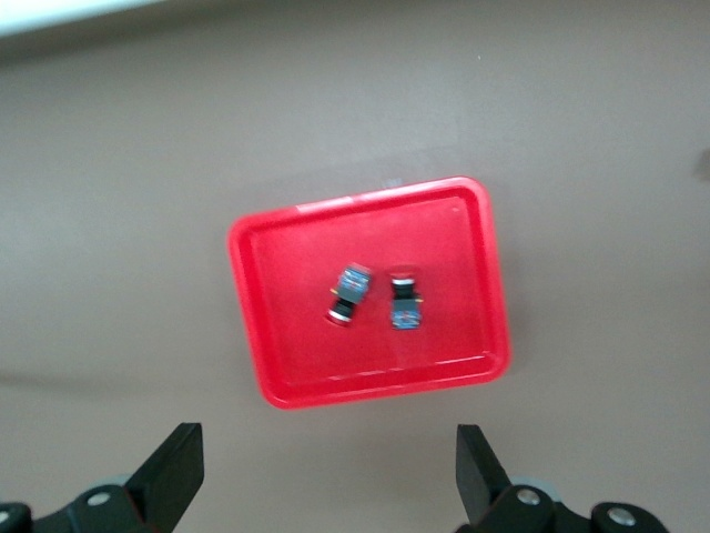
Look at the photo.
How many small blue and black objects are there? There are two small blue and black objects.
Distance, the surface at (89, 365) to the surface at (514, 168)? 25.5 inches
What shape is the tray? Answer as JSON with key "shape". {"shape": "rounded rectangle"}
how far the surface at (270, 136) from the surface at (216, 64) 4.4 inches
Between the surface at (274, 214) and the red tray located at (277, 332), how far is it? 6.4 inches
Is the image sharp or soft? Slightly soft and grainy
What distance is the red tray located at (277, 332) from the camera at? 23.1 inches
